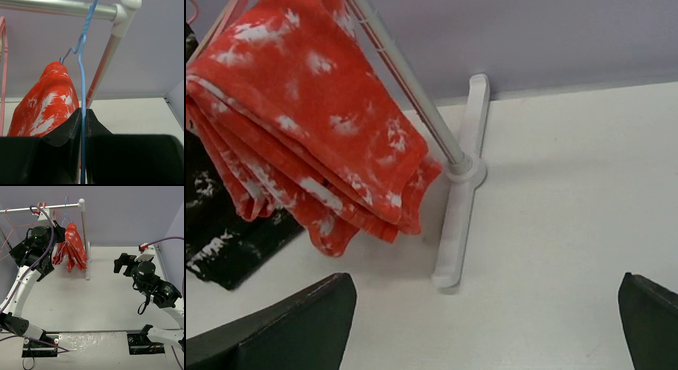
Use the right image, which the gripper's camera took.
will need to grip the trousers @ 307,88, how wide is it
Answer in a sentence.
I'd say 19.9cm.
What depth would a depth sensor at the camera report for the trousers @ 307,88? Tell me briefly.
43.4cm or so.
